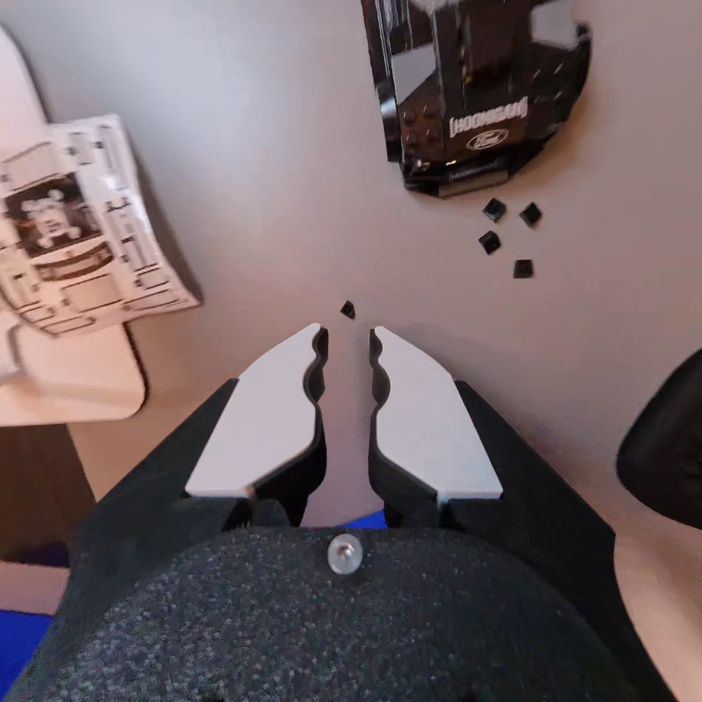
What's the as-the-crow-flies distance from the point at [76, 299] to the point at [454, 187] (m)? About 0.216 metres
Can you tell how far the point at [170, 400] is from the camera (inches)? About 8.2 inches
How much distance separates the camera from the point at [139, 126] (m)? About 0.152 metres
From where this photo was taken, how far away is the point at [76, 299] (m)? About 0.170 metres
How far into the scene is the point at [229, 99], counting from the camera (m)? About 0.144 metres
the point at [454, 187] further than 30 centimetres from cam No
